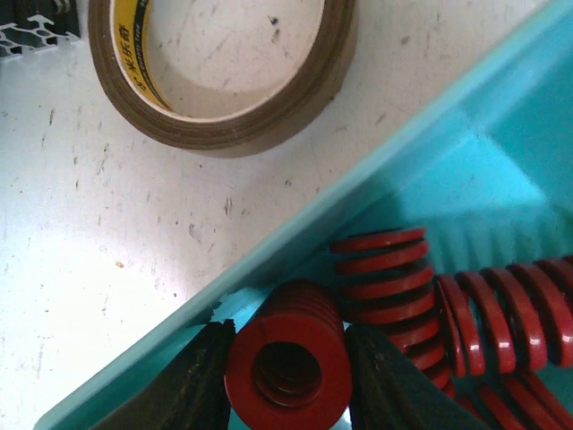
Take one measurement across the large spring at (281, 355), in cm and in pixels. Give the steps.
True size ≈ 2.7 cm
Edge pixels: (229, 355), (347, 355)
Size in the image = 347 − 229 = 118 px
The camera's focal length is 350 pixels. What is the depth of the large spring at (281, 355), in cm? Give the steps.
Depth = focal length × true size ÷ size in the image = 350 × 2.7 ÷ 118 = 8.0 cm
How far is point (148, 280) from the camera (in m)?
0.148
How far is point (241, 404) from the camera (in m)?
0.080
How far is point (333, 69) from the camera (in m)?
0.111
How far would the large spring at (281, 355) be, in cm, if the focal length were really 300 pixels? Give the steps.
Depth = focal length × true size ÷ size in the image = 300 × 2.7 ÷ 118 = 6.9 cm
